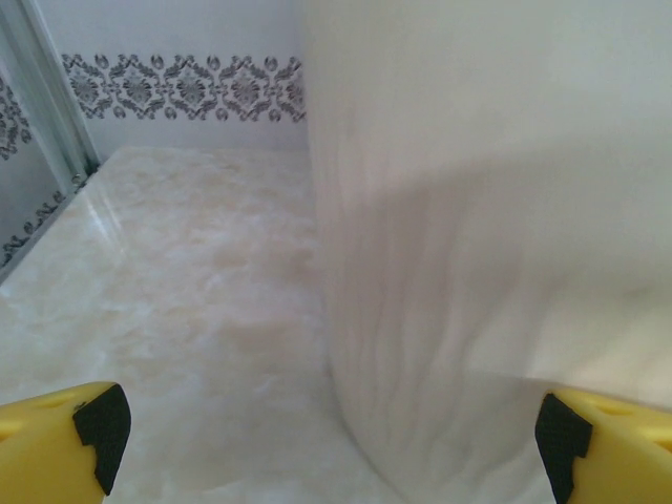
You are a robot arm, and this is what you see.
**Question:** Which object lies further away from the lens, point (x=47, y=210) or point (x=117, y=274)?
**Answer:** Point (x=47, y=210).

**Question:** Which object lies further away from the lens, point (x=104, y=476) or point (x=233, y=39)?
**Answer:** Point (x=233, y=39).

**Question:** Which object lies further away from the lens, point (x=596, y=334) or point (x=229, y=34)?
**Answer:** Point (x=229, y=34).

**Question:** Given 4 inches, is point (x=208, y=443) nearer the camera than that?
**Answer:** No.

